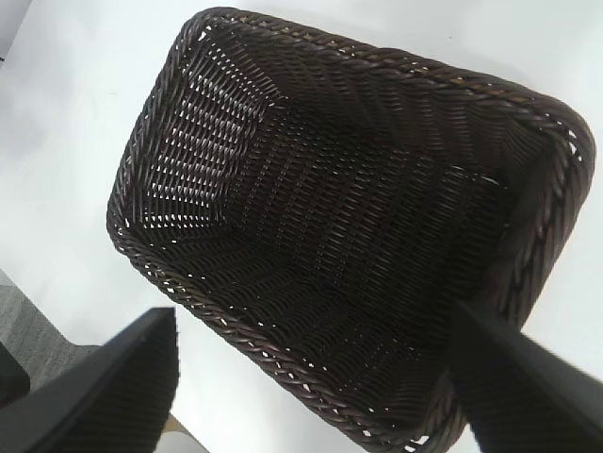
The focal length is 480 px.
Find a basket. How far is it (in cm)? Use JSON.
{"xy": [321, 189], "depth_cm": 38.1}
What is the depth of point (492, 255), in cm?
31.7
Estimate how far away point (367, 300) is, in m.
0.344
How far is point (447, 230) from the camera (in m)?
0.332
